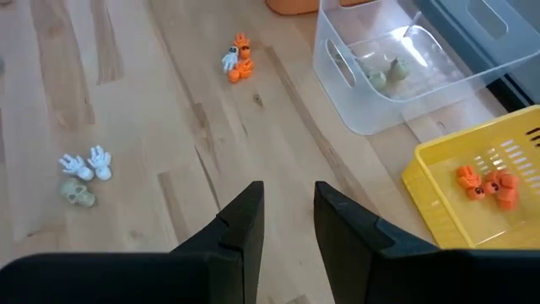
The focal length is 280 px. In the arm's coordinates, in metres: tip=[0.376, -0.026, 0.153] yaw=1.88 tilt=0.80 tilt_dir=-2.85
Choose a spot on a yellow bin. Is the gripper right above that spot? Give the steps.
Yellow bin: pixel (480, 176)
Spot straight below the gripper: (276, 244)
Gap right in the picture: about 0.215 m
Gap up in the picture: about 0.067 m
Picture right, in the arm's axes = (cos(yaw), sin(yaw)) = (cos(1.88), sin(1.88)) = (-0.304, 0.953)
Picture up, in the arm's axes = (-sin(yaw), cos(yaw)) = (-0.953, -0.304)
Move = gap right * picture right + gap up * picture up = 0.215 * (-0.304, 0.953) + 0.067 * (-0.953, -0.304) = (-0.129, 0.185) m
New position = tip + move = (0.376, -0.026) + (-0.129, 0.185) = (0.247, 0.159) m
Distance to move = sqrt((-0.129)^2 + 0.185^2) = 0.226 m
Lined up (within 0.02 m)? 0.226 >= 0.02, so no
